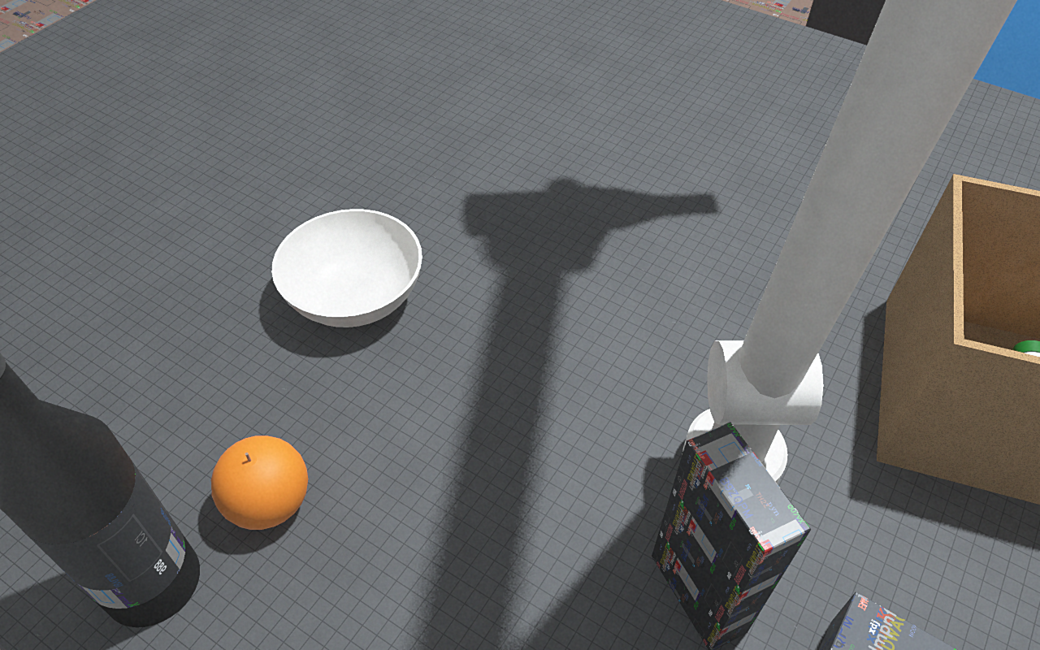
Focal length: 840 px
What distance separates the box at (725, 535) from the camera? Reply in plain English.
54.1 centimeters.
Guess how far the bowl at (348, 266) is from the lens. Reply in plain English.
It's about 88.6 centimeters away.
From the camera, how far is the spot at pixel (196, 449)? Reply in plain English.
It's 75.0 centimeters away.
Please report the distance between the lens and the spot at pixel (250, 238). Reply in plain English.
Approximately 92.0 centimeters.
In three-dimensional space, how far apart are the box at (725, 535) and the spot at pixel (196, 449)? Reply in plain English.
approx 47.3 centimeters
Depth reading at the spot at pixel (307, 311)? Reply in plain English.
Roughly 78.4 centimeters from the viewpoint.
